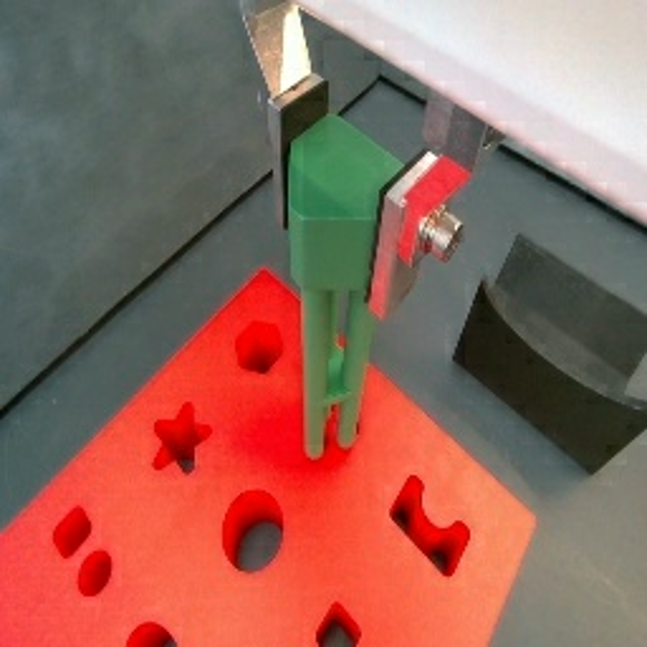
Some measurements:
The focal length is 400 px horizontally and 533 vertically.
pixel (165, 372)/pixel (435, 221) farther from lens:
pixel (165, 372)
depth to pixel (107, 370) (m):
0.330
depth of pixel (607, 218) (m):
0.410
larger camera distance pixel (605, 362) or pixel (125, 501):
pixel (605, 362)
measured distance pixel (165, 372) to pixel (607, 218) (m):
0.445
